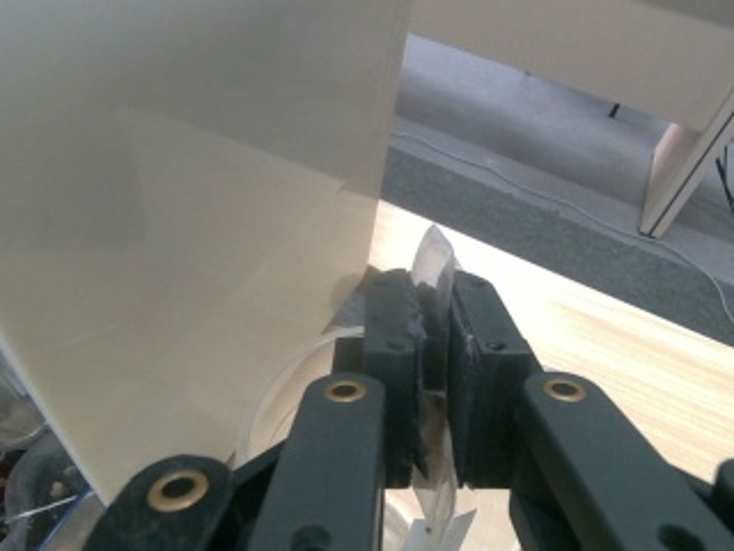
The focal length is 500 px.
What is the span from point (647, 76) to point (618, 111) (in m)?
0.78

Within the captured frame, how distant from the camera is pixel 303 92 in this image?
0.12 metres

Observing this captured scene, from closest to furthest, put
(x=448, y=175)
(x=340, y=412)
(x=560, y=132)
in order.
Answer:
(x=340, y=412) → (x=448, y=175) → (x=560, y=132)

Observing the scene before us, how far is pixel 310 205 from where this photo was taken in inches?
6.29

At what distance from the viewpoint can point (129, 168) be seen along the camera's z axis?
0.265 ft

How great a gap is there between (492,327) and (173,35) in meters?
0.07

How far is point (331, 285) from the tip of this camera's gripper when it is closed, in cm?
11.5

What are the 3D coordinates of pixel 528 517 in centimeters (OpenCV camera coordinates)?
(2.3, 3.4, 6.9)

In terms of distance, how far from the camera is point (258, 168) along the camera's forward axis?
0.12 metres

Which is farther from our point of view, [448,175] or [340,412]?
[448,175]

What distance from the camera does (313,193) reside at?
0.16 metres

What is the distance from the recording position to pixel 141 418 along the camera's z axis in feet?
0.38

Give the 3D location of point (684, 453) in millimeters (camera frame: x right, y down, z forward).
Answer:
(150, 84, 231)

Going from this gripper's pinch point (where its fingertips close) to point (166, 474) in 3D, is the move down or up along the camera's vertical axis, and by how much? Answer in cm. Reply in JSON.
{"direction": "down", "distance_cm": 1.6}

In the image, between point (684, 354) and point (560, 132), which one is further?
point (560, 132)

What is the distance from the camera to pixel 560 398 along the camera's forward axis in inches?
2.66

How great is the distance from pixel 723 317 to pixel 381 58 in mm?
1414

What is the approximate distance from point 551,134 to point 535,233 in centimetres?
54.6

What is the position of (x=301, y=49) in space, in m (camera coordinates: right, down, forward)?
(-0.015, -0.052, 0.115)

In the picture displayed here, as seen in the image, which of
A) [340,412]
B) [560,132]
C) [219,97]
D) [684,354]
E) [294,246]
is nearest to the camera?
[340,412]

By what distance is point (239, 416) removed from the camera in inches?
7.11

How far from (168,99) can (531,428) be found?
0.248 feet

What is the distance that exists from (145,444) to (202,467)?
0.208 feet

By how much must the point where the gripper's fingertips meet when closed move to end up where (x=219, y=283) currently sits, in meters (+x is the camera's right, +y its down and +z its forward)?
(-0.048, -0.004, 0.013)

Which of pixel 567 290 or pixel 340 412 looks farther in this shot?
pixel 567 290

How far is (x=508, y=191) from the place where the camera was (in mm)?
1491

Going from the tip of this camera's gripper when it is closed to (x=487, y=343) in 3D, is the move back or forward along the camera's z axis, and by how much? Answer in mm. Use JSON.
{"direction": "back", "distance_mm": 35}
